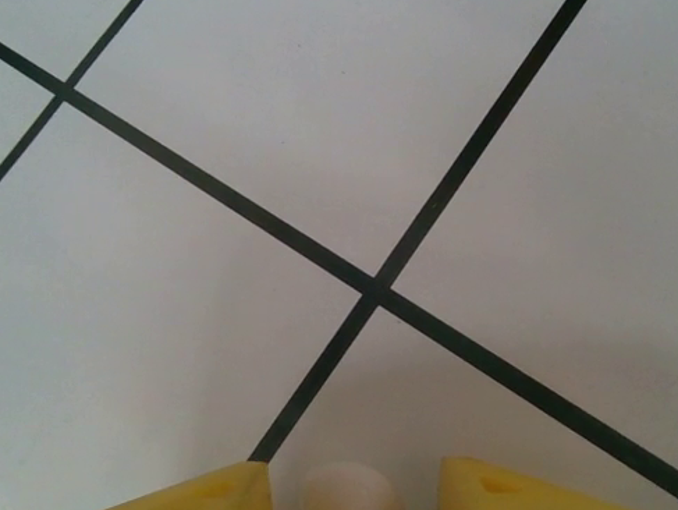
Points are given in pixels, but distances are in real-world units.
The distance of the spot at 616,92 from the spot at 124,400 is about 117 mm.
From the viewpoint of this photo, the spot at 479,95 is 116 mm away.
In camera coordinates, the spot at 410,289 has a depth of 106 mm.
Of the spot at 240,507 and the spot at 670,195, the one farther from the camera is the spot at 670,195.
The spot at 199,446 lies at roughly 106 mm from the camera.
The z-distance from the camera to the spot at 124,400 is 113 mm.
